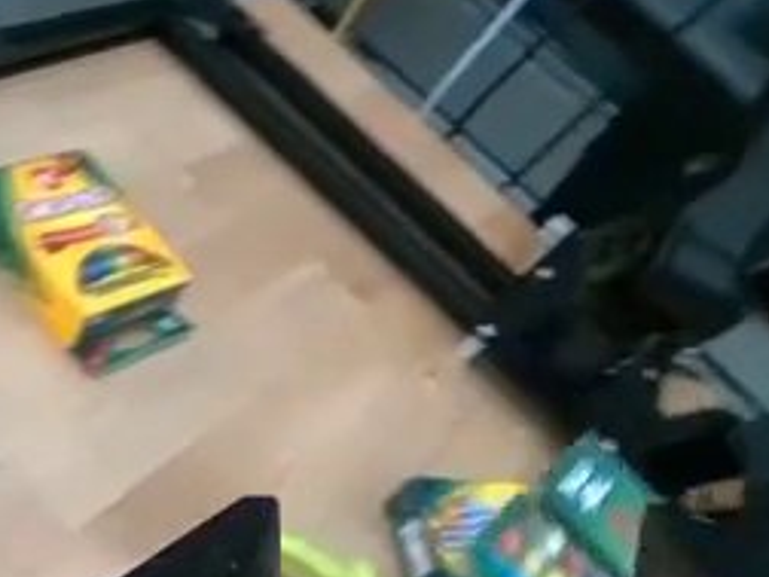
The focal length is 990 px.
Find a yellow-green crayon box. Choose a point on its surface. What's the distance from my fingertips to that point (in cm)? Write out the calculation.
Where the fingertips would meet: pixel (454, 543), depth ≈ 11.0 cm
Yellow-green crayon box: pixel (53, 218), depth ≈ 49.6 cm
Ahead = object depth - fingertip depth = 49.6 - 11.0 = 38.6 cm
Right of the fingertips ≈ -16.6 cm
Down from the fingertips ≈ -9.6 cm
Distance = √(ahead² + right² + down²) = √(38.6² + (-16.6)² + (-9.6)²) = 43.1 cm
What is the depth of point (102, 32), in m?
0.646
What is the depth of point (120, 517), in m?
0.447
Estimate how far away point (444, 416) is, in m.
0.609
